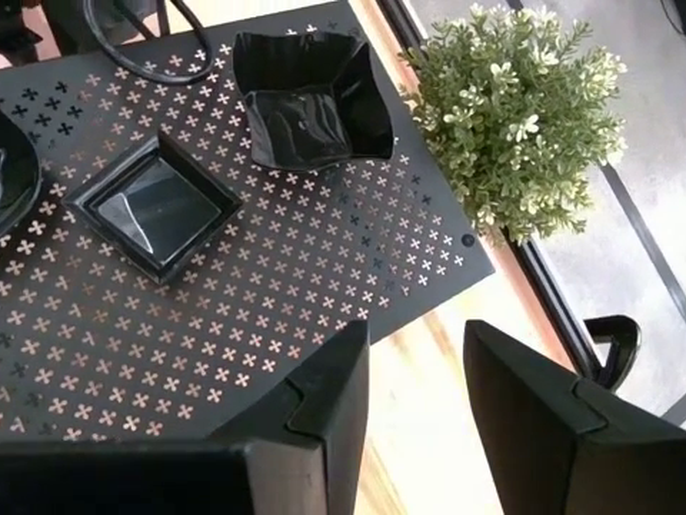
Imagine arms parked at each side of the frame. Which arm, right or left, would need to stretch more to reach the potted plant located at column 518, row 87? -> Left
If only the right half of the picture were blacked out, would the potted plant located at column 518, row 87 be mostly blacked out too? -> Yes
